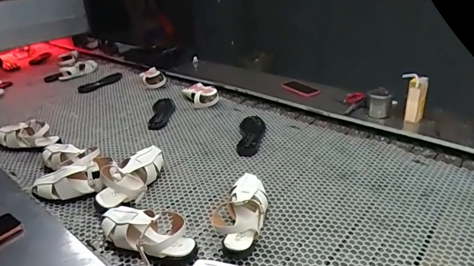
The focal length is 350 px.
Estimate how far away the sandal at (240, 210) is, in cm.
77.4
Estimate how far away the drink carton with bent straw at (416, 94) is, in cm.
113.5
